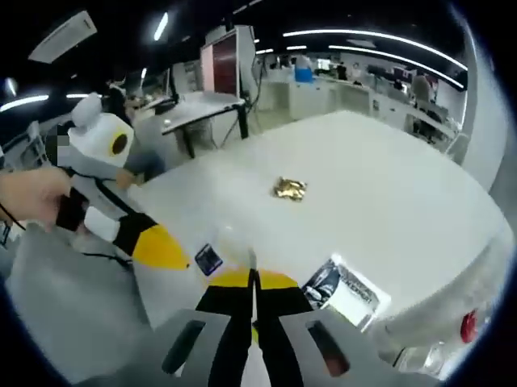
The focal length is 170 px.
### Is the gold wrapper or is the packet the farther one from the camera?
The gold wrapper

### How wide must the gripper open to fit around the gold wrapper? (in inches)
2.7 in

